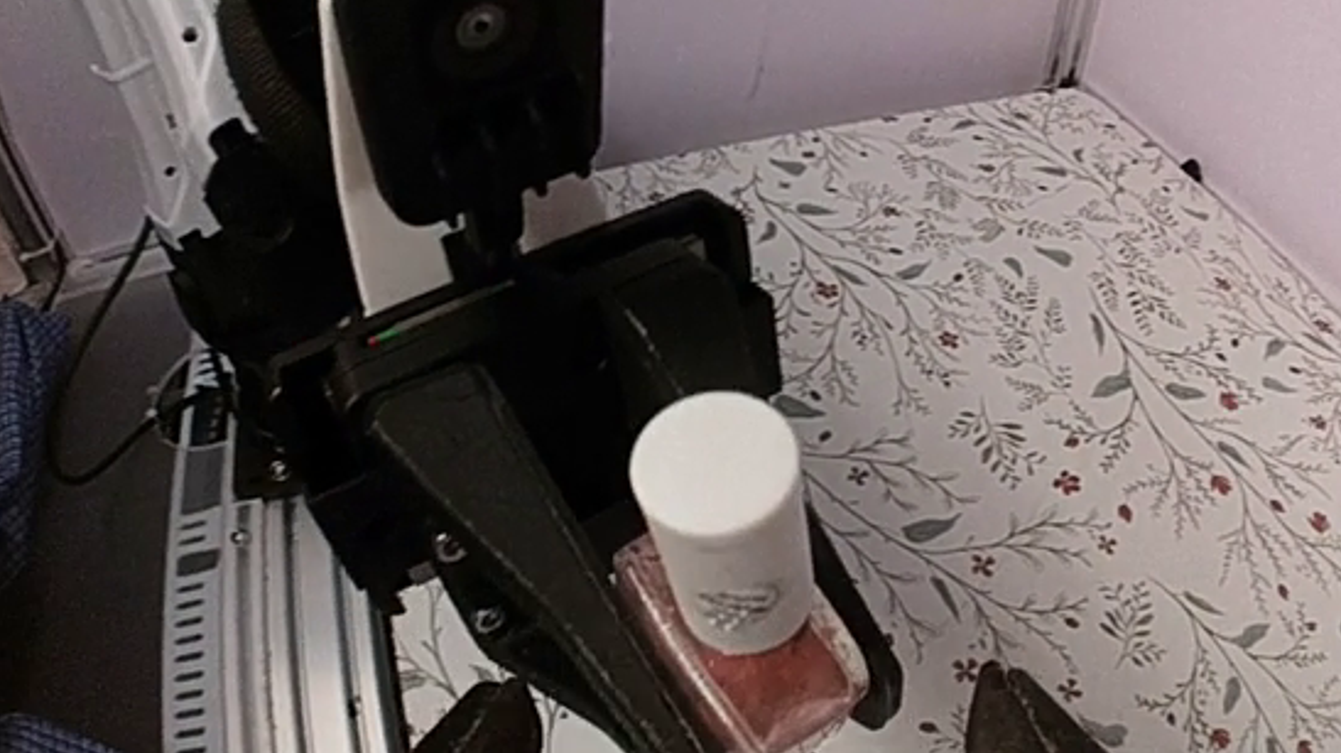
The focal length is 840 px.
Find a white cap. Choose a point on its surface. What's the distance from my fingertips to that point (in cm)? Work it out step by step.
Where the fingertips would meet: pixel (747, 719), depth ~ 9.3 cm
White cap: pixel (714, 467), depth ~ 7.3 cm
Forward = object depth - fingertip depth = 7.3 - 9.3 = -2.0 cm
Right of the fingertips ~ -0.3 cm
Down from the fingertips ~ -3.7 cm
Straight-line distance = sqrt(forward**2 + right**2 + down**2) = sqrt((-2.0)**2 + (-0.3)**2 + (-3.7)**2) = 4.2 cm
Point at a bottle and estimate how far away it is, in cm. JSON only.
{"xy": [719, 589], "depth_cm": 7.8}
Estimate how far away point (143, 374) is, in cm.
49.8
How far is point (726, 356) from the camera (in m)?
0.134
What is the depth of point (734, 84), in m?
0.746
